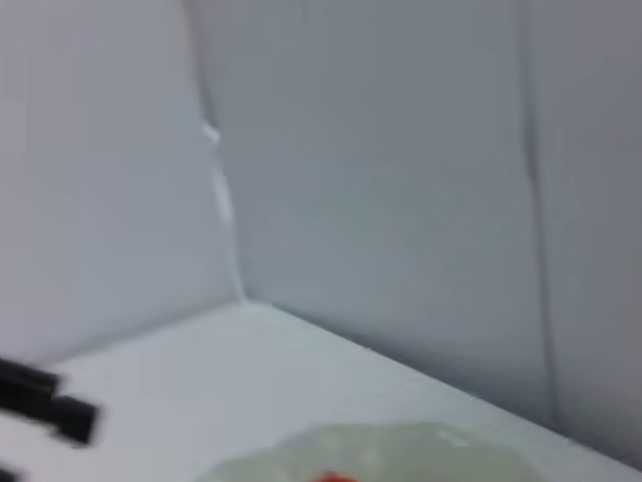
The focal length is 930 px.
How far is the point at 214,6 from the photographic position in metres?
0.84

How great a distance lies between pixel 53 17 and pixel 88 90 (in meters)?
0.07

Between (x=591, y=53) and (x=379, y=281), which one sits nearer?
(x=591, y=53)

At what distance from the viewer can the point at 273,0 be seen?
76.6 centimetres

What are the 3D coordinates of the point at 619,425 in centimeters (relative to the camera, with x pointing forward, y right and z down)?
(61.9, 20.1, 12.4)

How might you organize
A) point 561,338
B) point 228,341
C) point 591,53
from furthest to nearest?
point 228,341, point 561,338, point 591,53

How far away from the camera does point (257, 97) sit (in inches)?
32.73

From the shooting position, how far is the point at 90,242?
35.18 inches

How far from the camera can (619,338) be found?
59.5 cm

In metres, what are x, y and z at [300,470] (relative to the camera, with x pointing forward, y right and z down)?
(0.551, -0.011, 0.134)

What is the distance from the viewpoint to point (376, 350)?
0.81 meters

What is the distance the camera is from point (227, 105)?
2.866 ft

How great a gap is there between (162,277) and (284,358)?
0.642ft

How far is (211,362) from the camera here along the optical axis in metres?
0.82

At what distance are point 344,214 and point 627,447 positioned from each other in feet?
0.98

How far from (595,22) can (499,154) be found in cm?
12.2

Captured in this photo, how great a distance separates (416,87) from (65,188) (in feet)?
1.21

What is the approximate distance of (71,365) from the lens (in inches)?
33.47

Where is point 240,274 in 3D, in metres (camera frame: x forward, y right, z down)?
(0.959, -0.081, 0.035)

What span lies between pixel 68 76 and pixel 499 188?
421 millimetres

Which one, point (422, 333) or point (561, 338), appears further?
point (422, 333)

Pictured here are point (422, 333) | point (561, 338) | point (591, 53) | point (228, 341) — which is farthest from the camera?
point (228, 341)

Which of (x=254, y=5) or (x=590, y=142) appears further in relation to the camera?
(x=254, y=5)
